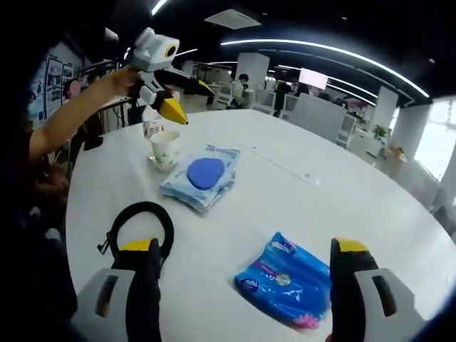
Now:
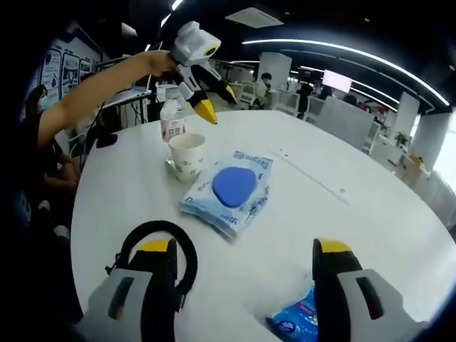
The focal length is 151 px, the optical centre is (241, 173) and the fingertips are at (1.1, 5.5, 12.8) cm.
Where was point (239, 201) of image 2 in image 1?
[209, 184]
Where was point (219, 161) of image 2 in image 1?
[193, 153]
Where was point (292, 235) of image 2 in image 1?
[256, 210]
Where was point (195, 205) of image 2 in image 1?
[173, 188]
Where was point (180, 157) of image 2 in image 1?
[159, 150]
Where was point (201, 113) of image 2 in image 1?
[167, 114]
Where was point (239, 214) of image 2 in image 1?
[209, 194]
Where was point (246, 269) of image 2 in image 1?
[215, 237]
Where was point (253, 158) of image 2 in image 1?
[222, 150]
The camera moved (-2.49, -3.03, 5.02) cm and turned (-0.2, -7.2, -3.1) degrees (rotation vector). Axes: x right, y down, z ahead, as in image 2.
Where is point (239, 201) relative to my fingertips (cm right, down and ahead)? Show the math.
In image 1: (209, 184)
Lens distortion: small
Without the rotation = (209, 184) rotated by (0.2, 7.2, 3.1) degrees = (228, 182)
Parallax in y = 182 − 201 = -19 px
Pixels from centre = 182 − 173 = 9 px
Depth = (focal length × move down − pixels from centre × move ahead) ÷ parallax = (151 × (-3.03) − 9 × 5.02) ÷ (-19) = (-457.53 − 45.18) ÷ (-19) = -502.71 ÷ (-19) = 26.5 cm
Right of the camera = (x − centre x) × depth ÷ focal length = (239 − 241) × 26.5 ÷ 151 = -0.4 cm
Down from the camera = (y − centre y) × depth ÷ focal length = (201 − 173) × 26.5 ÷ 151 = 4.9 cm
Offset = (right, down, depth) − fingertips = (-0.4, 4.9, 26.5) − (1.1, 5.5, 12.8) = (-1.5, -0.6, 13.7) cm
Between the fingers? no
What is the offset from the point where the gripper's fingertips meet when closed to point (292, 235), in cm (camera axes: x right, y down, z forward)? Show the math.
In image 1: (256, 210)
Lens distortion: too large to triangulate
Depth ≈ 22.6 cm
Right of the camera ≈ 8.4 cm
Down from the camera ≈ 10.2 cm
Offset = (right, down, depth) − fingertips = (8.4, 10.2, 22.6) − (1.1, 5.5, 12.8) = (7.3, 4.7, 9.8) cm
Between the fingers? no
